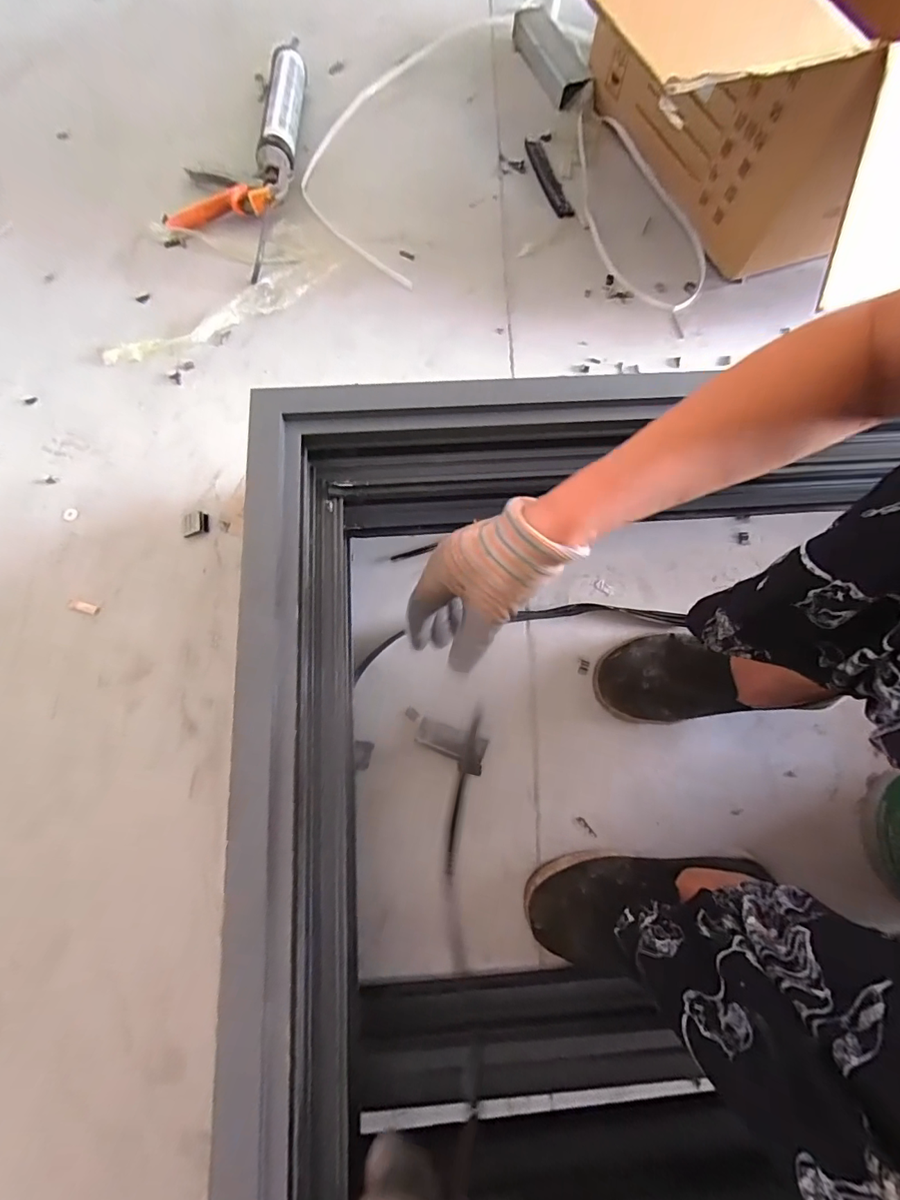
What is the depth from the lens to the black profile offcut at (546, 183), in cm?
76.4
